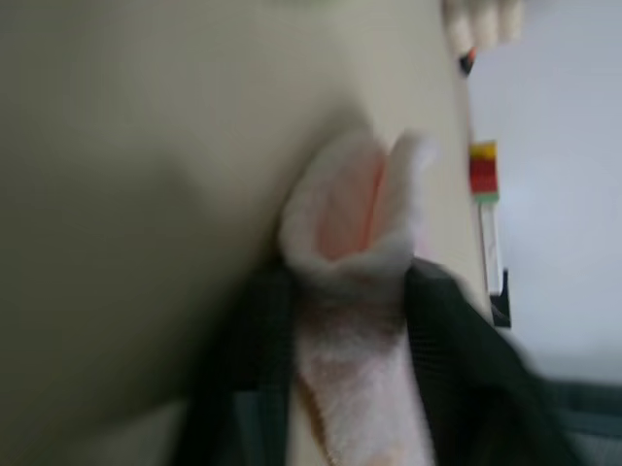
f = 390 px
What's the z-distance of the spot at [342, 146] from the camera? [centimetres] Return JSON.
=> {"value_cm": 11.6}
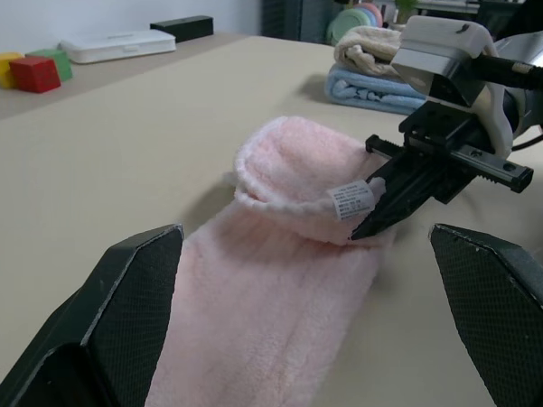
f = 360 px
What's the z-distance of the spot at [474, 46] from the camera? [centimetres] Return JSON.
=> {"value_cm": 19.3}
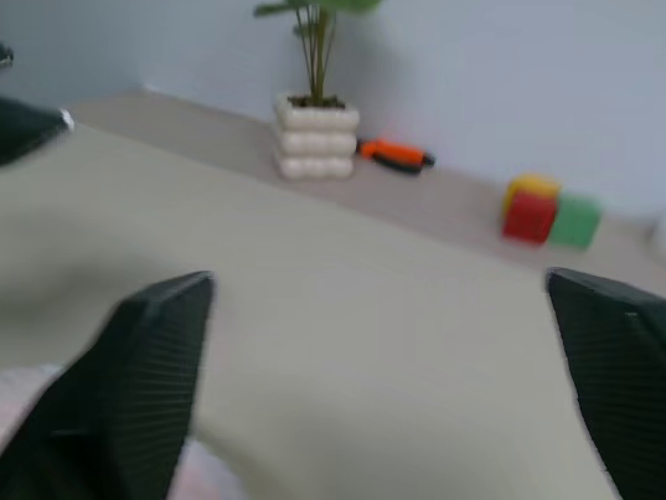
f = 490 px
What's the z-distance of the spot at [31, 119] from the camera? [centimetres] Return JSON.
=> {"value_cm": 18.5}
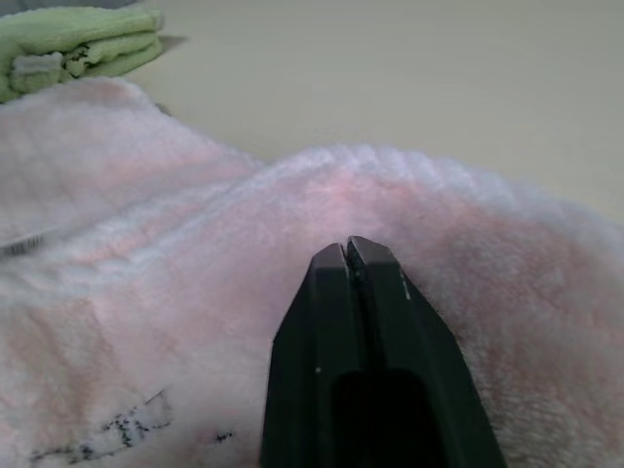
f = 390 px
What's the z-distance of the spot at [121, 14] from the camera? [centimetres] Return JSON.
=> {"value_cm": 31.1}
